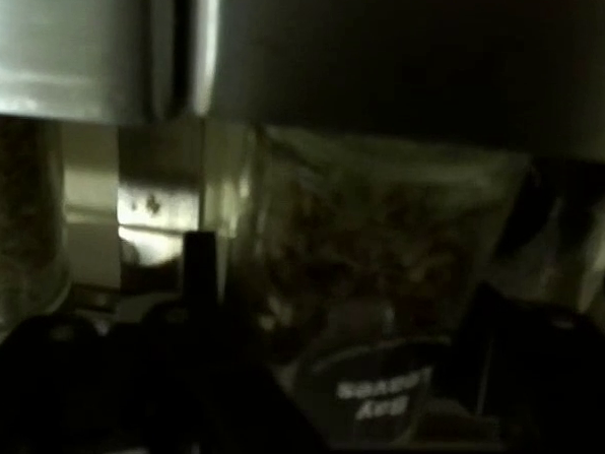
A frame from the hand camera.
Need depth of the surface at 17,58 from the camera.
roughly 10.2 centimetres
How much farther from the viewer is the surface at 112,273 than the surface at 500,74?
roughly 12.8 centimetres
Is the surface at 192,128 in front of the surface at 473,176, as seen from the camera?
no
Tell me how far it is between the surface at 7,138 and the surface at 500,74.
roughly 8.6 centimetres
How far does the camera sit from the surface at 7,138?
roughly 13.3 centimetres
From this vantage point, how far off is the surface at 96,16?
roughly 9.8 centimetres
